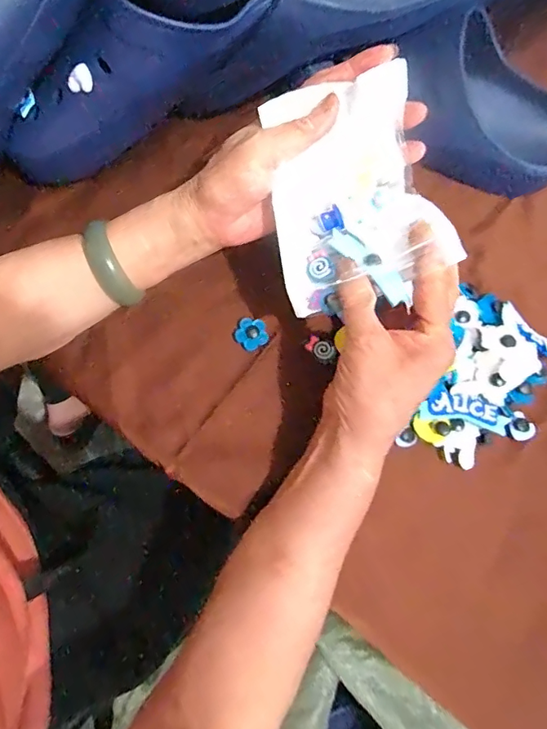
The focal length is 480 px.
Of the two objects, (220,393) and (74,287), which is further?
(220,393)

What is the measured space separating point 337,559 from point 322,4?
36.7cm

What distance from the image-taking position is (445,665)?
1.185 ft

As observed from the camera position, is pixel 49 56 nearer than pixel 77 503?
Yes

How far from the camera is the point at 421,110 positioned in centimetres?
29.1

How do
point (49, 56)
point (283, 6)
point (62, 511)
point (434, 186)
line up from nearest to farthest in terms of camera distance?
point (49, 56)
point (283, 6)
point (434, 186)
point (62, 511)

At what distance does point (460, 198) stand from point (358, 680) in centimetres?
55.2

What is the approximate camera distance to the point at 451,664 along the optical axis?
0.362m

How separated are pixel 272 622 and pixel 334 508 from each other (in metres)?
0.073

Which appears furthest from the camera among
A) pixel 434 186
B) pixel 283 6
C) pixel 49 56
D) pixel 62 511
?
pixel 62 511

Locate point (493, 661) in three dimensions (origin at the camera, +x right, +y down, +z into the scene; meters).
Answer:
(0.134, 0.183, 0.366)

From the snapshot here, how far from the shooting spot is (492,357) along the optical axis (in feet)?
1.283

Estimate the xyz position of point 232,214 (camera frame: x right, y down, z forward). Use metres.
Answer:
(-0.028, -0.100, 0.297)

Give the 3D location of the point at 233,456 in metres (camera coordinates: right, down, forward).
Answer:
(-0.034, 0.063, 0.363)

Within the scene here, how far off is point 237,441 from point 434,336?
0.155m

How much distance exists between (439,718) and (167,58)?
0.732 m

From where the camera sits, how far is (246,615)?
31.5cm

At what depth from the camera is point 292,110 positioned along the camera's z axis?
279 millimetres

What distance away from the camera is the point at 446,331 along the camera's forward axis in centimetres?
30.6

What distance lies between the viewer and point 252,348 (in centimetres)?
37.4

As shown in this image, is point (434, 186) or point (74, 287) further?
point (434, 186)

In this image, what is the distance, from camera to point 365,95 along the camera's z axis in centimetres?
28.1

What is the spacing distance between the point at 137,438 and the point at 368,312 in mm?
196
